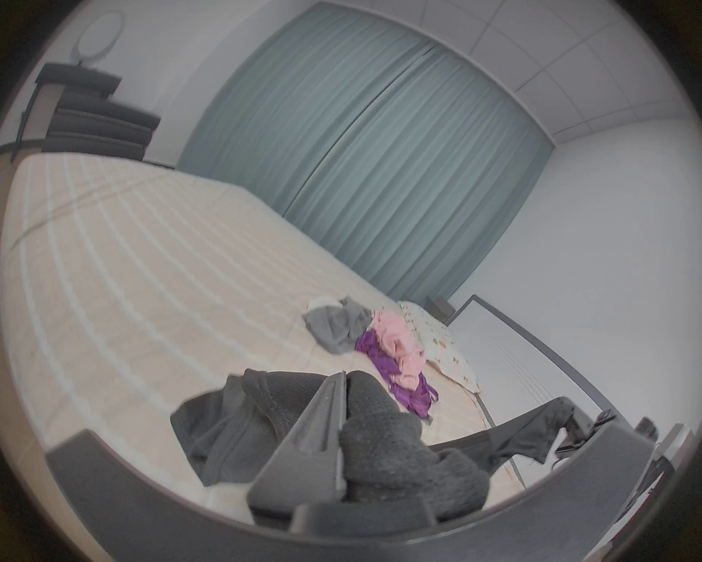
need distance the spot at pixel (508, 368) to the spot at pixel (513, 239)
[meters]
Roughly 1.145 m
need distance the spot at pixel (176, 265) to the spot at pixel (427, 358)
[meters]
Roughly 0.935 m
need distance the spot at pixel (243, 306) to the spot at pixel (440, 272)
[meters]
Roughly 1.667 m
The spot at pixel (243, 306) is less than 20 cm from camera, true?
Nope
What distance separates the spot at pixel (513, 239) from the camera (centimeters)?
Roughly 129.7 cm
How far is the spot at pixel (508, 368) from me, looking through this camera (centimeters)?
Roughly 74.3 cm
